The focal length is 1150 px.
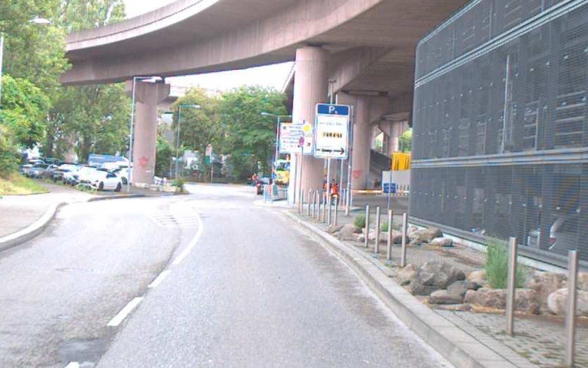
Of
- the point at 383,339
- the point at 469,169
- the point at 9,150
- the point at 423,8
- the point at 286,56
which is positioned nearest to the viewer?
the point at 383,339

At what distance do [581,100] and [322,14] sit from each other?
42.5 m

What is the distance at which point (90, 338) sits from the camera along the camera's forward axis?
36.7 feet

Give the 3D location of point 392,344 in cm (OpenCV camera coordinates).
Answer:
(97, 150, 1134)

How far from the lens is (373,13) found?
52.6 metres

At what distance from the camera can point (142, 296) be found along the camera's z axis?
50.8ft

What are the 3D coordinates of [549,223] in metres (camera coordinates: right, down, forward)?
(4.83, 0.71, 21.84)

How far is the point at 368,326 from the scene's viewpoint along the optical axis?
12537 millimetres

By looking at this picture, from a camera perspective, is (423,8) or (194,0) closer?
(423,8)

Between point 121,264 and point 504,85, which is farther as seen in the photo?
point 504,85

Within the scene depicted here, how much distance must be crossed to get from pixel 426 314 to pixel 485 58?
16555mm

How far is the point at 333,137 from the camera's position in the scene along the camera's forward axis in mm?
46822

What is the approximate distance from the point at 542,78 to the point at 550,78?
85cm

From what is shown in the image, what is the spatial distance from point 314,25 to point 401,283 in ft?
157

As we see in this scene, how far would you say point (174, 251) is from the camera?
2498 cm

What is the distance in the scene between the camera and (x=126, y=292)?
15775mm

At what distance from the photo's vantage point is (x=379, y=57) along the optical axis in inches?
3036

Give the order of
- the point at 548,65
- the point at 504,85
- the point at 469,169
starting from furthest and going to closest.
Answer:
the point at 469,169 → the point at 504,85 → the point at 548,65

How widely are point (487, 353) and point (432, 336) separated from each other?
6.31ft

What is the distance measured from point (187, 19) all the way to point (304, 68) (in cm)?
1577

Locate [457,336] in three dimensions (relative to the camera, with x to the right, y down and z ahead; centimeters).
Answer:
(153, 135, 1075)

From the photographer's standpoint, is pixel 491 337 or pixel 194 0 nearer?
pixel 491 337

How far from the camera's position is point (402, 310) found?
13983mm
